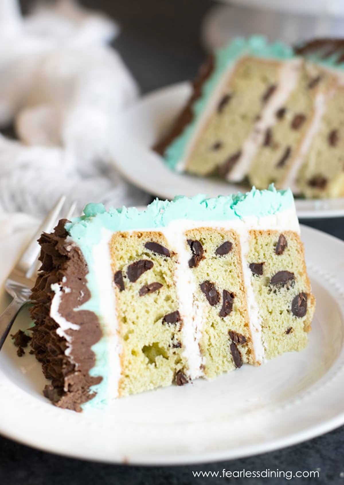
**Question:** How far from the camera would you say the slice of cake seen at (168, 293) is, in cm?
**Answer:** 43.5

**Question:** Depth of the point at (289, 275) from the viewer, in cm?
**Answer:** 45.8

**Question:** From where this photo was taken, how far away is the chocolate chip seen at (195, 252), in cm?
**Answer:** 43.8

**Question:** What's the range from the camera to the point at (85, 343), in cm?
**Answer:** 41.4

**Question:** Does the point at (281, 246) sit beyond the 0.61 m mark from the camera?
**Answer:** Nope

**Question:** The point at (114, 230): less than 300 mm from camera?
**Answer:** Nope

